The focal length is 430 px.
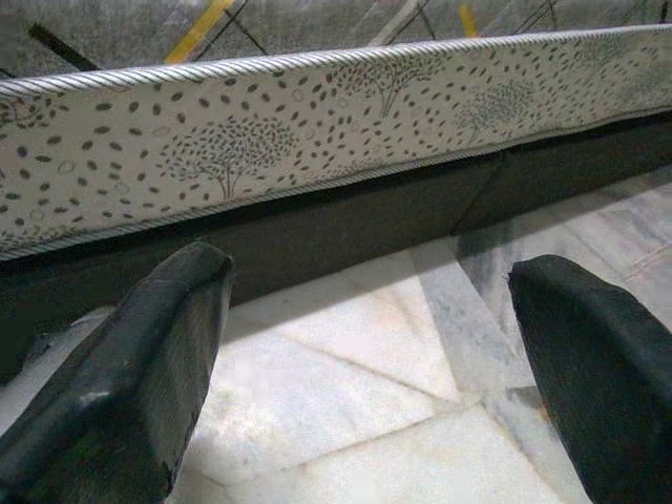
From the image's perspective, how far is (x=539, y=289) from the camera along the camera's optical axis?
8.8 cm

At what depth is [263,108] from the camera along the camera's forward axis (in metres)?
0.317

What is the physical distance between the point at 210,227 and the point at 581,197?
800 mm

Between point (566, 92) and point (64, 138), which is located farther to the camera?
point (566, 92)

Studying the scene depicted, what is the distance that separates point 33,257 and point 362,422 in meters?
0.413

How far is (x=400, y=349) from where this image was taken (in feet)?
2.041

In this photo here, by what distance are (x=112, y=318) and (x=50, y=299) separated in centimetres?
38.6

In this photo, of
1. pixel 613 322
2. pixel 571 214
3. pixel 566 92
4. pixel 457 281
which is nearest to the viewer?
pixel 613 322

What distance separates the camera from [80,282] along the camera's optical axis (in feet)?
1.249

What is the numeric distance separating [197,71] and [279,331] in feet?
1.294

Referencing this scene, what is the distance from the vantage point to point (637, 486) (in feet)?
0.205

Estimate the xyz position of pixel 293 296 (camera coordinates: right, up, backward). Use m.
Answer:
(-0.062, -0.071, -0.627)

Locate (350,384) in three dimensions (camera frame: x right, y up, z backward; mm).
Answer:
(19, -184, -578)

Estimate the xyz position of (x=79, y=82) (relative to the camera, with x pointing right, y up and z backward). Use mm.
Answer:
(-147, 95, -245)

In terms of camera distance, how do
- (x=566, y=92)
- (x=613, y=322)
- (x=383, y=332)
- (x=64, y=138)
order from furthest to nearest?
(x=383, y=332) → (x=566, y=92) → (x=64, y=138) → (x=613, y=322)

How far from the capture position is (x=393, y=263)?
703 mm

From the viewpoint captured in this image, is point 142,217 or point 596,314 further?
point 142,217

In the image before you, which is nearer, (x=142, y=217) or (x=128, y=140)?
(x=128, y=140)

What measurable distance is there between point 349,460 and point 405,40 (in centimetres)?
47.0

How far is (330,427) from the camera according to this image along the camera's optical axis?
1.788ft

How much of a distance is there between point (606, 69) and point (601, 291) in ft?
1.848

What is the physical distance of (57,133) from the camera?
0.861 feet

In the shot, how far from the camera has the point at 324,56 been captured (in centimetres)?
30.9
